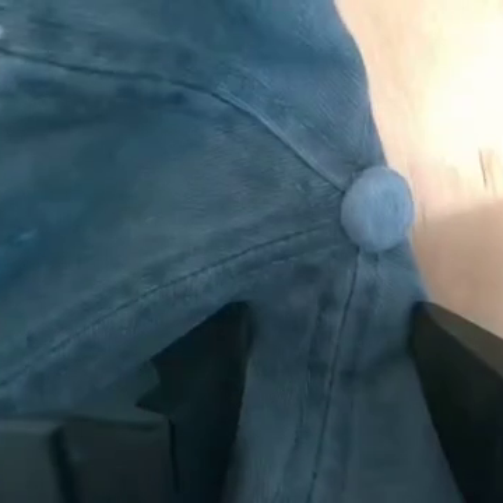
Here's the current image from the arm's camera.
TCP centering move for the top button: 0.3 inches to the right / 1.2 inches up.
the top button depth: 3.9 inches.
